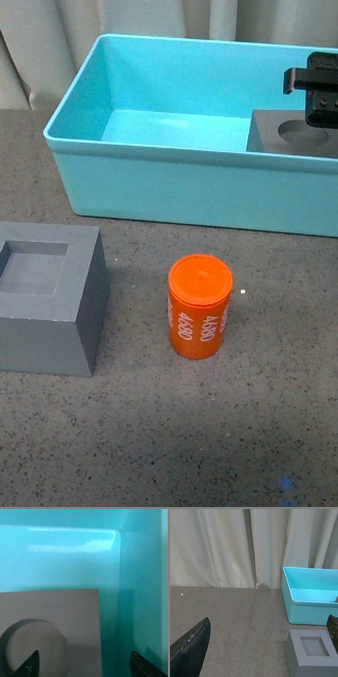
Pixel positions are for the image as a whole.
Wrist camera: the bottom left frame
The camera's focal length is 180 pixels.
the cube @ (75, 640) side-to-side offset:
0.2 centimeters left
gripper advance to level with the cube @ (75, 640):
1.7 centimeters
